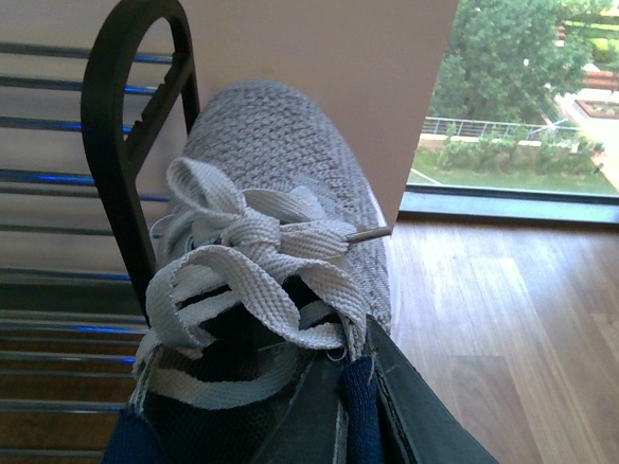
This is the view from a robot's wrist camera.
Tell which is farther away: point (x=451, y=267) or point (x=540, y=398).
Answer:
Point (x=451, y=267)
I need to know which of point (x=582, y=282) and point (x=253, y=192) is farther from the camera.
Answer:
Point (x=582, y=282)
what is distance of point (x=170, y=417) to the camera
I need it in centimetres.
Answer:
9.2 cm
Depth-wise, which is further back, point (x=243, y=127) or point (x=412, y=416)?
Answer:
Point (x=243, y=127)
Please compute the straight-line distance between point (x=412, y=416) and point (x=540, y=398). I need it in centimetres.
Answer:
81.8 cm
Please compute the straight-line distance between point (x=253, y=192) and point (x=243, y=127). I need it in centimetres.
Answer:
6.2 cm
What is the Euclidean distance between point (x=582, y=282) and point (x=451, y=267), in centimetres?
Answer:
31.7 cm
